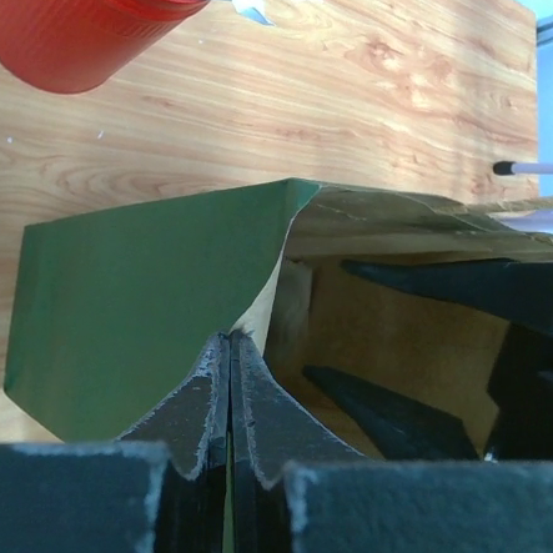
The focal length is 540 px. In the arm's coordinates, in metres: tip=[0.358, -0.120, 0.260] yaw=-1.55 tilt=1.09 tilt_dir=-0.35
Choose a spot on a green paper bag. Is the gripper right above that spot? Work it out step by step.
Green paper bag: pixel (146, 276)
Spot straight below the gripper: (85, 335)
Error right in the image ≈ 0.007 m
Error up in the image ≈ 0.024 m
Image right, in the arm's axes = (cos(yaw), sin(yaw)) = (cos(-1.55), sin(-1.55)) = (0.021, -1.000)
Image up, in the arm's axes = (-sin(yaw), cos(yaw)) = (1.000, 0.021)
Move = error right × image right + error up × image up = 0.007 × (0.021, -1.000) + 0.024 × (1.000, 0.021) = (0.024, -0.006) m
New position = tip + move = (0.358, -0.120) + (0.024, -0.006) = (0.382, -0.126) m
Length of the move = √(0.024² + (-0.006)²) = 0.025 m
Lined up (within 0.02 m)? 0.025 ≥ 0.02, so no
